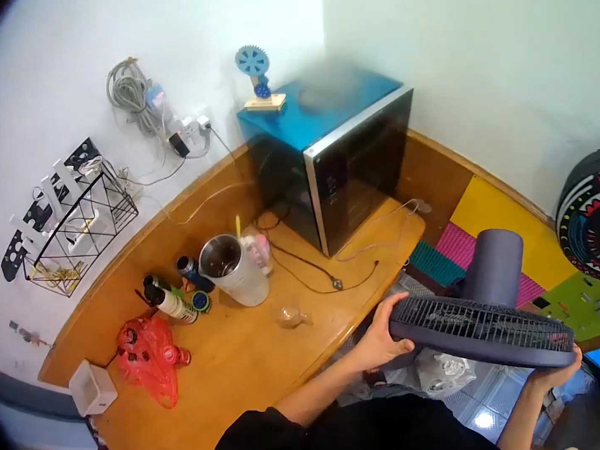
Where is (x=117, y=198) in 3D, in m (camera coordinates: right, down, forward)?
(-0.516, -0.070, 0.584)

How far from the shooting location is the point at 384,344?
0.345 metres

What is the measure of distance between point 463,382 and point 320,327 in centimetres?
79.4

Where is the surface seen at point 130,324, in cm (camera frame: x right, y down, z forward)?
(-68.3, 37.8, 79.9)

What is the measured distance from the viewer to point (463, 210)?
76.6 cm

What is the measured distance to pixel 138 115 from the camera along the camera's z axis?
19.70 inches

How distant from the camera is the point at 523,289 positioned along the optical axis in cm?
68.2

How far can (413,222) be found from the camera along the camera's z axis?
910 millimetres

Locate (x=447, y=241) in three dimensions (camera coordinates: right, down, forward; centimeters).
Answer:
(60.6, 6.9, 94.4)

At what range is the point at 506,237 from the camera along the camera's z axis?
1.250 ft

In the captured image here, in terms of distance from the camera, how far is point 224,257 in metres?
0.753

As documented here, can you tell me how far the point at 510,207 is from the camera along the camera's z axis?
0.643 meters

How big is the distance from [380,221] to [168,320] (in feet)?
2.910

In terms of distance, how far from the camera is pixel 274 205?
1032mm

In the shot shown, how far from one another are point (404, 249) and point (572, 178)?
61.9cm
